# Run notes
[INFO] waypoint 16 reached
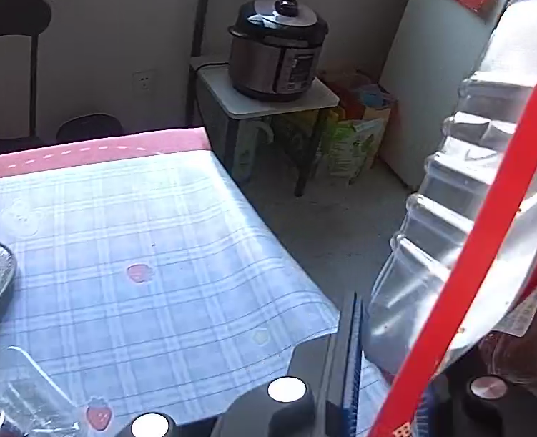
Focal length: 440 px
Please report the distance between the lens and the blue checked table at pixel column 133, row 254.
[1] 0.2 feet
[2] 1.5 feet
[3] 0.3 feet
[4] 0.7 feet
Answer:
2
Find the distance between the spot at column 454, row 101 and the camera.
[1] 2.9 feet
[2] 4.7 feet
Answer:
2
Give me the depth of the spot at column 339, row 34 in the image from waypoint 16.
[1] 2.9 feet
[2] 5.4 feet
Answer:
2
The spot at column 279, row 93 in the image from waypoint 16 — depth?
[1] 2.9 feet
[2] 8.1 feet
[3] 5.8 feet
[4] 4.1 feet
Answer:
4
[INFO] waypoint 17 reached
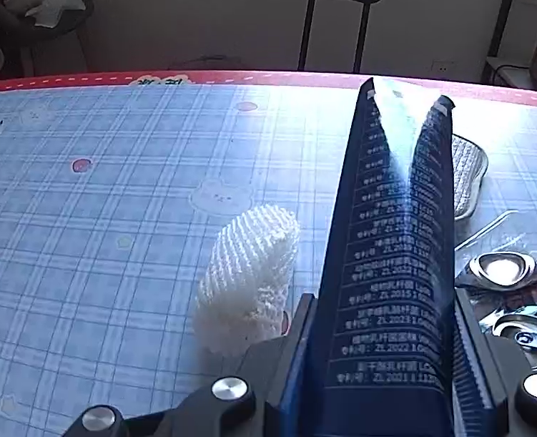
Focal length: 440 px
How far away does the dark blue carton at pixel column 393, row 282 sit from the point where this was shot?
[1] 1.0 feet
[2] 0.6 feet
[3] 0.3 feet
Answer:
3
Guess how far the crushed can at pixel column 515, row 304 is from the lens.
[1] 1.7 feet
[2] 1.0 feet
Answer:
2
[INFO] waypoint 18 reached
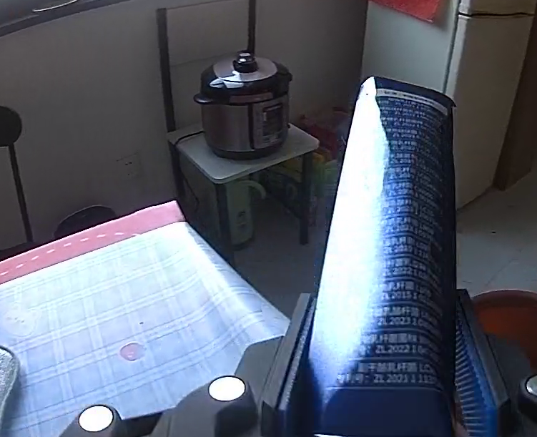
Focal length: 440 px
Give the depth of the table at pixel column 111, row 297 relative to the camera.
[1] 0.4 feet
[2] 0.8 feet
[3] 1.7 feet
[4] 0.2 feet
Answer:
3
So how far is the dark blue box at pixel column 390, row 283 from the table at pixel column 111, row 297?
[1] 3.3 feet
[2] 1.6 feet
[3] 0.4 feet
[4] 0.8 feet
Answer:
2
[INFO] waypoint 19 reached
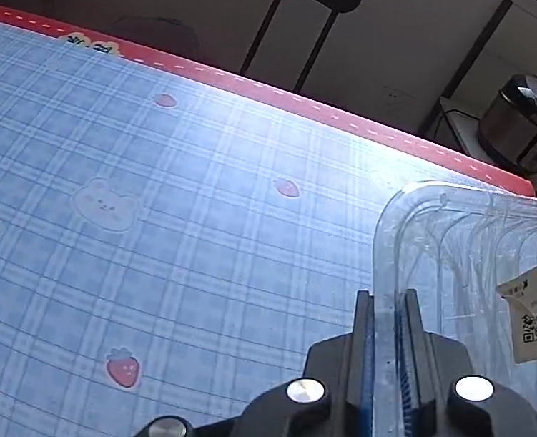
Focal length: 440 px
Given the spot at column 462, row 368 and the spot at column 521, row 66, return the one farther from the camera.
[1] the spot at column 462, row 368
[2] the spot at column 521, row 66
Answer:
2
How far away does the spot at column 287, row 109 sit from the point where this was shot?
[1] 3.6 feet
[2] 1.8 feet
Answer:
2
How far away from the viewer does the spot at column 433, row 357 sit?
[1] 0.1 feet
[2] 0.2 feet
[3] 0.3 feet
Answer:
3
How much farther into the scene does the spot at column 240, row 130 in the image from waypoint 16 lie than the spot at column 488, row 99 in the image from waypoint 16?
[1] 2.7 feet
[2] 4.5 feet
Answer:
2
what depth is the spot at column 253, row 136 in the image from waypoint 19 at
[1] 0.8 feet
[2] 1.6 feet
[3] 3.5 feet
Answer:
2
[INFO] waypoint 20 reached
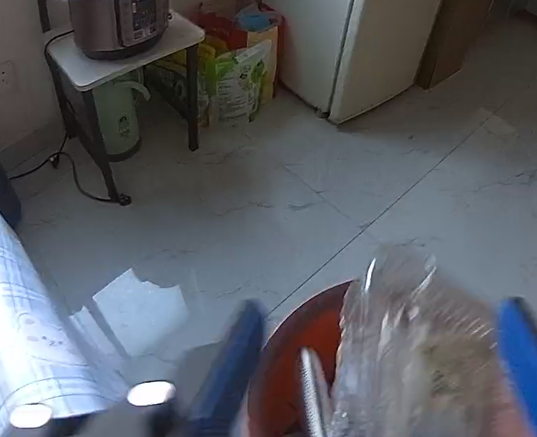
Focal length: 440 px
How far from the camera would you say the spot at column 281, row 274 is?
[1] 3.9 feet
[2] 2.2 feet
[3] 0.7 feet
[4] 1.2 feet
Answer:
1
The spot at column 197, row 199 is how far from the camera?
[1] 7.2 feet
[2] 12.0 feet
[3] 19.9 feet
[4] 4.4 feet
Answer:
4
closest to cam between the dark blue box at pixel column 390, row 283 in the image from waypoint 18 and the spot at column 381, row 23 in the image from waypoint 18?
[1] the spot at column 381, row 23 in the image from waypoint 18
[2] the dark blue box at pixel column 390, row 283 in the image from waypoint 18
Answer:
2
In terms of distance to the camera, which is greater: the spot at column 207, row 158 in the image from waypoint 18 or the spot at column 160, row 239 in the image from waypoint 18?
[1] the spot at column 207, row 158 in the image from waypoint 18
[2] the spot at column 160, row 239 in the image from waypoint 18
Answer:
1
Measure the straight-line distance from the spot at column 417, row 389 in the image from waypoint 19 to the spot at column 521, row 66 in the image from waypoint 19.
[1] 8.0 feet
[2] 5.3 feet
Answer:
2
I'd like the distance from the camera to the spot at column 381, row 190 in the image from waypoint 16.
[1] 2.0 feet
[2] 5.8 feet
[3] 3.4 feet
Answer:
2
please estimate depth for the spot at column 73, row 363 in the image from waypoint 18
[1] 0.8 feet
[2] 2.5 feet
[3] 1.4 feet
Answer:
3
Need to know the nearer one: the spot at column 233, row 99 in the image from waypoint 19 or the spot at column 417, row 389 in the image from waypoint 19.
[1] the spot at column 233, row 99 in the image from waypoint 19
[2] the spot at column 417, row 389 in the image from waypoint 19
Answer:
2
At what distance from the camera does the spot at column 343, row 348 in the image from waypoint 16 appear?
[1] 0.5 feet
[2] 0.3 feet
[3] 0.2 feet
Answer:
2
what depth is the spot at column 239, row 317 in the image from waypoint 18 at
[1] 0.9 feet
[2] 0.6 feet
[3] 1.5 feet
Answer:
3
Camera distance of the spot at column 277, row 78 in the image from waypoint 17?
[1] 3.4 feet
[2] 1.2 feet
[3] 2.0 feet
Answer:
3
